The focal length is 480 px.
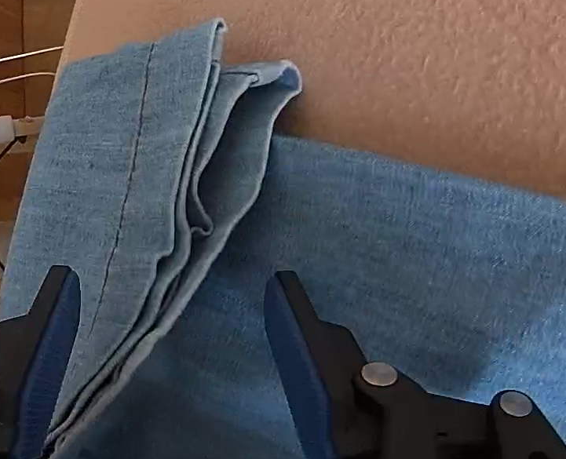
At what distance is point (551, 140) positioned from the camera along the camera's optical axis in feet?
0.28

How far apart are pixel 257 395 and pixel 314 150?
0.07 m

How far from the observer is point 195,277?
0.409ft

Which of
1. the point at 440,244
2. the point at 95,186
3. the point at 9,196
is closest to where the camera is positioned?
the point at 440,244

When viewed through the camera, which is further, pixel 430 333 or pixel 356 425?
pixel 430 333

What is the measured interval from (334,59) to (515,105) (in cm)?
4.9

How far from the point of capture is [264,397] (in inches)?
4.84

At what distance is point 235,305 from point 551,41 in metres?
0.10

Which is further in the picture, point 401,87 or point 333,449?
point 401,87

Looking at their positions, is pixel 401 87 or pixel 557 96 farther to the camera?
pixel 401 87

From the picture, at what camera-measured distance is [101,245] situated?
0.14m

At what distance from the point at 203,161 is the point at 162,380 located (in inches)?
2.78

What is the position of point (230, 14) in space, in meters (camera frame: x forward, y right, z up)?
(0.141, -0.015, 0.067)

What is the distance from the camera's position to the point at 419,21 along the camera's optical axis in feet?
0.34

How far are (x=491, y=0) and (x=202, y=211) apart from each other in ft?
0.29

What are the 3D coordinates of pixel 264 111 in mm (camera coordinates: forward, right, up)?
(121, -4, 30)

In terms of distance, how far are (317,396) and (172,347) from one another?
0.07 meters

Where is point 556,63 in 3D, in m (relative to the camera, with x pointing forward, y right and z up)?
(0.084, 0.058, 0.030)

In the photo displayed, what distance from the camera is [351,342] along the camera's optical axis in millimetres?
94

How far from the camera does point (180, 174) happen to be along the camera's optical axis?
0.12 m

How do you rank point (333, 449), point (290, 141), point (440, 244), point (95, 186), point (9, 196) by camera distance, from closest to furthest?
point (333, 449) → point (440, 244) → point (290, 141) → point (95, 186) → point (9, 196)

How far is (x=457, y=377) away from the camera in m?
0.09

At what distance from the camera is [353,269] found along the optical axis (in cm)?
10.9
